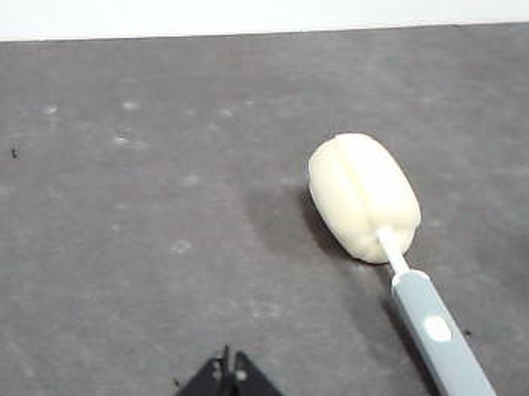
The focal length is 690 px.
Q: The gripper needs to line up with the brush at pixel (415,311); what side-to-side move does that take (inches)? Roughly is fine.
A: 3 inches to the right
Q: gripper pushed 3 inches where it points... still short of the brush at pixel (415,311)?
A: yes
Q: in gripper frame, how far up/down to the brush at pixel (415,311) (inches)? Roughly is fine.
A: 3 inches down
